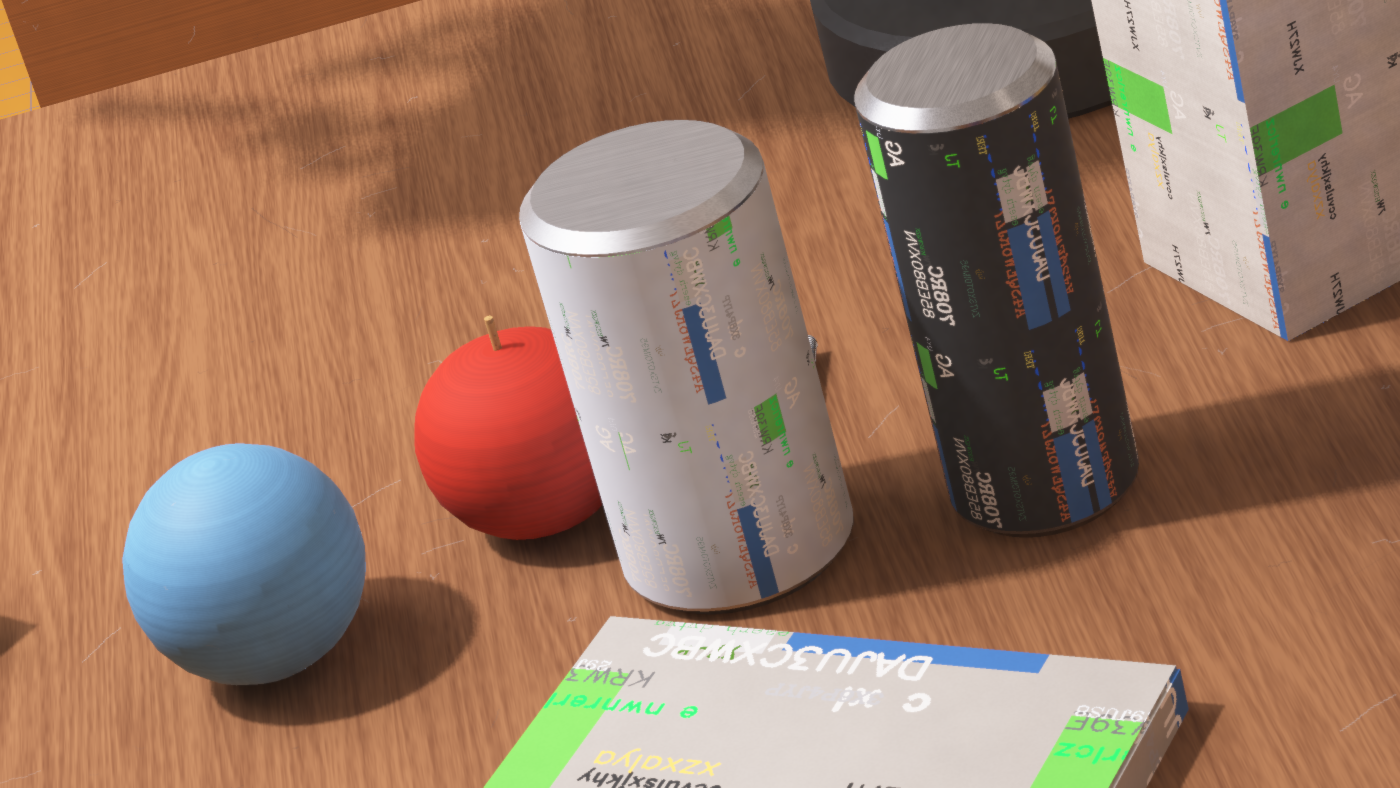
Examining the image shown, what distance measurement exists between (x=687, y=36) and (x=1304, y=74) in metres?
0.345

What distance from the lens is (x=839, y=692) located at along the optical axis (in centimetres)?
97.9

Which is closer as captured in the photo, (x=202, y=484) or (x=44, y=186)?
(x=202, y=484)

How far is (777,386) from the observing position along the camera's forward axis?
1016 millimetres

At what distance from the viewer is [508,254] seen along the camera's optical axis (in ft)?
4.108

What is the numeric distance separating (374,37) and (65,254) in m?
0.160

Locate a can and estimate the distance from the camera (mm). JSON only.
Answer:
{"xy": [689, 364], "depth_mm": 1001}

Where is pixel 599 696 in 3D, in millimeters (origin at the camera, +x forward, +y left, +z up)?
(1003, 26, -79)

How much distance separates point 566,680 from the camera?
1012 mm

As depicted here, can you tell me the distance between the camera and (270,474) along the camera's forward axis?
1.042 metres

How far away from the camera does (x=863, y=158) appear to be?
125.1cm

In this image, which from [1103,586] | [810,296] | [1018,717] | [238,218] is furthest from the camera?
[238,218]

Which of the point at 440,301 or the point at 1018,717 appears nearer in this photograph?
the point at 1018,717

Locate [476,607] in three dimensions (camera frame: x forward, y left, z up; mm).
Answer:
(1078, 63, -60)

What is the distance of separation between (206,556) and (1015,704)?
0.739 feet

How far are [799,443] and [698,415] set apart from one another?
0.034m

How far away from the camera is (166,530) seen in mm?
1035

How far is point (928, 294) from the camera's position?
3.302ft
